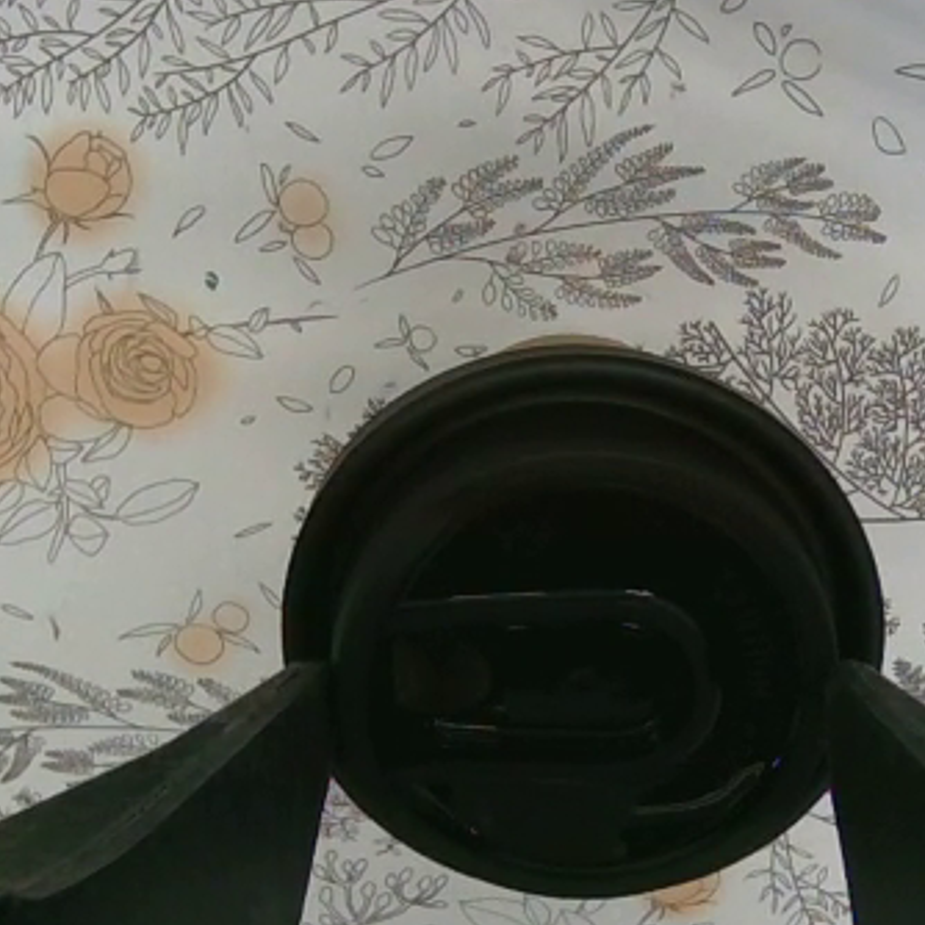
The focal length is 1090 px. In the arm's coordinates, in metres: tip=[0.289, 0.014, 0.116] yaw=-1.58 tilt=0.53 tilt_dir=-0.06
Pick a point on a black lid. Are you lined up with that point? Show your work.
Black lid: pixel (582, 582)
Where the gripper would land: (577, 673)
Error right in the picture ≈ 0.001 m
Error up in the picture ≈ 0.012 m
Picture right, in the arm's axes = (cos(yaw), sin(yaw)) = (cos(-1.58), sin(-1.58)) = (-0.009, -1.000)
Picture up, in the arm's axes = (-sin(yaw), cos(yaw)) = (1.000, -0.009)
Move = error right × picture right + error up × picture up = 0.001 × (-0.009, -1.000) + 0.012 × (1.000, -0.009) = (0.012, -0.001) m
New position = tip + move = (0.289, 0.014) + (0.012, -0.001) = (0.301, 0.013) m
Length of the move = √(0.012² + (-0.001)²) = 0.012 m
Lined up (within 0.02 m)? 0.012 < 0.02, so yes
